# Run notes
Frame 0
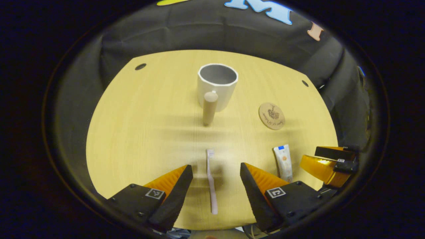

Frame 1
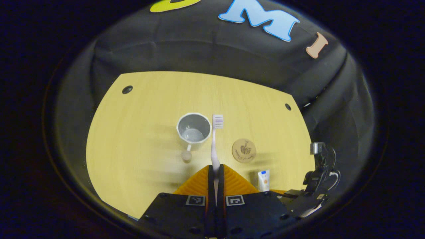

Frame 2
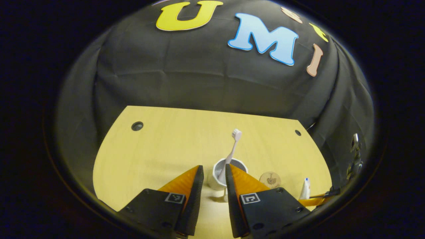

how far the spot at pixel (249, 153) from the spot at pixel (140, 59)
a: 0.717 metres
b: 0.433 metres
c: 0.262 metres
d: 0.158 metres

a

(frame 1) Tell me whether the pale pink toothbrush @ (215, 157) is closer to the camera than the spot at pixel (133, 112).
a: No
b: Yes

b

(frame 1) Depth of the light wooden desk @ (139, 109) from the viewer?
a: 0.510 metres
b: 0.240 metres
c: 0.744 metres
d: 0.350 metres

d

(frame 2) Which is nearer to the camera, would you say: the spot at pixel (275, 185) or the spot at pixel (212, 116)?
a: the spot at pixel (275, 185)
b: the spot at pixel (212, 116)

a

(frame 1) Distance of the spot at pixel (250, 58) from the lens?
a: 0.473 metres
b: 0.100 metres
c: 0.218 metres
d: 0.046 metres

a

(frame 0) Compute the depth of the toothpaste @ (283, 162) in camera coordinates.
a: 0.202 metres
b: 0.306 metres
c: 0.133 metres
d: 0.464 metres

a

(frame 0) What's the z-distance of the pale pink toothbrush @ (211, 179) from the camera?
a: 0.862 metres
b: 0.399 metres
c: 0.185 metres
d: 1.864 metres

c

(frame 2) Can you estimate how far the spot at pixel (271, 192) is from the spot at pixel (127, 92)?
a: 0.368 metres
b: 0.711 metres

b

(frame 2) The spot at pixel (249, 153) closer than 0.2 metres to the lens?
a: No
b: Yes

a

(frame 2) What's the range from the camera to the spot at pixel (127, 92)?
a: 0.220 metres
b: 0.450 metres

b

